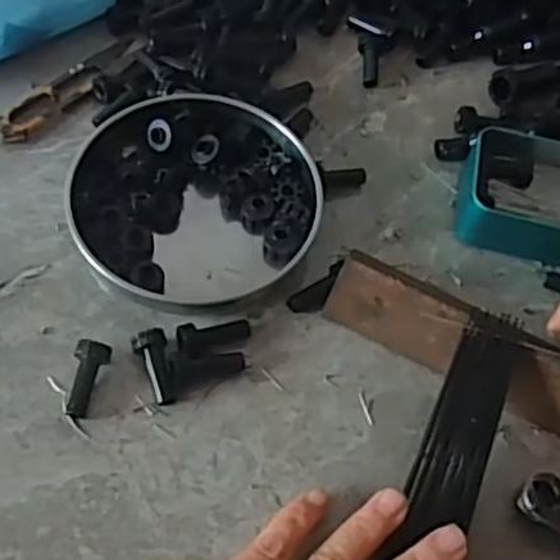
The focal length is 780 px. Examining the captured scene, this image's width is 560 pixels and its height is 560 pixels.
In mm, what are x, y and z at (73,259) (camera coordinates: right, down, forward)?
(-116, -12, 429)

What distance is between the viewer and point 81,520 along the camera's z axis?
0.360m

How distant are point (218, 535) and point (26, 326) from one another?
14.8cm

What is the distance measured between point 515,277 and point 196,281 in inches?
7.29

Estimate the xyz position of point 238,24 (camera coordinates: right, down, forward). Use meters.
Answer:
(-0.029, -0.177, 0.529)

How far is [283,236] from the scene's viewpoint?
0.440 m

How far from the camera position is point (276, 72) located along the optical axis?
0.521 meters

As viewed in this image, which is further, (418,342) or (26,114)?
(26,114)

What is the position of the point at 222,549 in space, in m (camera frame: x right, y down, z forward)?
(-0.027, 0.124, 0.365)

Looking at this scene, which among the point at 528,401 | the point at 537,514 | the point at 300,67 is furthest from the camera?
the point at 300,67

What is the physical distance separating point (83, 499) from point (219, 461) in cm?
6.7

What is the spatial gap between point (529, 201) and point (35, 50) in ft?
1.102

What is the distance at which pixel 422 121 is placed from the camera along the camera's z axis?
0.520m

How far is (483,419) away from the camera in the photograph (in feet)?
1.272

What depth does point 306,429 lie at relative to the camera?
1.308 ft

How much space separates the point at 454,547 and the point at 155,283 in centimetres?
19.6

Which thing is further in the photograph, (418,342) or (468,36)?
(468,36)

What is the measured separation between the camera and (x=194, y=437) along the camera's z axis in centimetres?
38.8

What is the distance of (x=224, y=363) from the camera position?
16.00 inches

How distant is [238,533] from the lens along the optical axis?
0.370 m

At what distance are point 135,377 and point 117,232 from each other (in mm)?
84

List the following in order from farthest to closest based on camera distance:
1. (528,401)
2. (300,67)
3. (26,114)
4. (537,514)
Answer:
1. (300,67)
2. (26,114)
3. (528,401)
4. (537,514)

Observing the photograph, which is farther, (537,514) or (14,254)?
(14,254)
